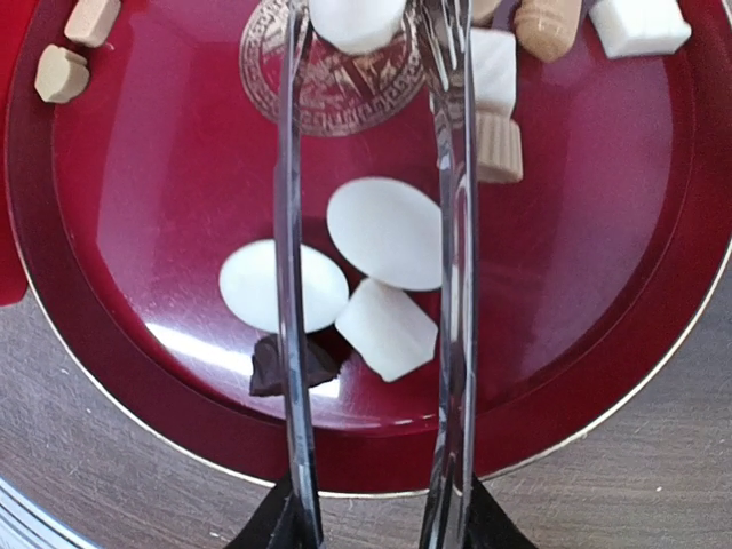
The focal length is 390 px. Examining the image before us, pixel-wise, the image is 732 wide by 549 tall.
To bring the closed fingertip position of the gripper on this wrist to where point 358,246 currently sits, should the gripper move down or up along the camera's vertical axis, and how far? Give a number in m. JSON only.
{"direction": "up", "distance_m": 0.062}

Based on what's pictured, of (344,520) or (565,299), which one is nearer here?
(565,299)

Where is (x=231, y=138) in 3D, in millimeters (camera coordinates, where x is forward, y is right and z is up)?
(126, -50, 47)

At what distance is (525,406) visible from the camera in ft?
0.394

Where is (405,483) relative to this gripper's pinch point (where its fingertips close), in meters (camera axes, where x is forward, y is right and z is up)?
(0.019, 0.009, -0.013)

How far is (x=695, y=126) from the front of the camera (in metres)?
0.105

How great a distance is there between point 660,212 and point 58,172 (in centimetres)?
25.1

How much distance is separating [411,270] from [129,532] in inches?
8.75

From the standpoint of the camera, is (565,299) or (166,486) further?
(166,486)

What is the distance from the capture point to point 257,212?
12.8 centimetres

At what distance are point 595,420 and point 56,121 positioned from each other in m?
0.248

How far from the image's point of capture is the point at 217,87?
0.409 ft

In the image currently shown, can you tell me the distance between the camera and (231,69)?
0.405 feet

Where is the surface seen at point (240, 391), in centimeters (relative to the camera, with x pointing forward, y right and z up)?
(13.6, -4.9, -4.5)

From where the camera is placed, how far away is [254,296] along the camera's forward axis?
0.113 meters

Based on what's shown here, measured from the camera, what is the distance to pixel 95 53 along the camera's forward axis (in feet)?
0.418

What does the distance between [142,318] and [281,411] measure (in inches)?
2.67

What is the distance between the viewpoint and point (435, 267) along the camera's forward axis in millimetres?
107

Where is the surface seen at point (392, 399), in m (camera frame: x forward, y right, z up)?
(0.130, 0.007, -0.044)

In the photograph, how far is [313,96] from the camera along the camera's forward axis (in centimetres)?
12.1

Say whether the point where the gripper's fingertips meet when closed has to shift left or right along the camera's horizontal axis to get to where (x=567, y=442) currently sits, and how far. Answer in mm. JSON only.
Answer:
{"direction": "right", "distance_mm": 58}

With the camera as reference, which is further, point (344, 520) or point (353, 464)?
point (344, 520)

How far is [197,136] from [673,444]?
234 millimetres

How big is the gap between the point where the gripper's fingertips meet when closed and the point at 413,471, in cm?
2.7
